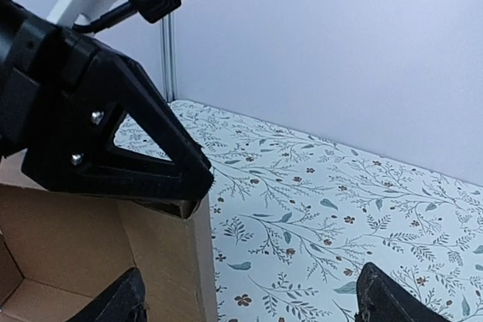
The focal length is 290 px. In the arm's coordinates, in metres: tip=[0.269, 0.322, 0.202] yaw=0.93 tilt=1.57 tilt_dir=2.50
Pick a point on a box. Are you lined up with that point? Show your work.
Box: pixel (49, 249)
Spot straight below the gripper: below the image
Offset right in the image ≈ -0.205 m
Offset up in the image ≈ 0.101 m
Image right, in the arm's axes = (cos(yaw), sin(yaw)) = (cos(0.93), sin(0.93)) = (0.598, 0.802)
Image up, in the arm's axes = (-sin(yaw), cos(yaw)) = (-0.802, 0.598)
Move = offset right * image right + offset up * image up = -0.205 * (0.598, 0.802) + 0.101 * (-0.802, 0.598) = (-0.204, -0.104) m
New position = tip + move = (0.269, 0.322) + (-0.204, -0.104) = (0.065, 0.218) m
Length of the move = sqrt((-0.204)^2 + (-0.104)^2) = 0.229 m
Lined up (within 0.02 m)? 0.229 >= 0.02, so no
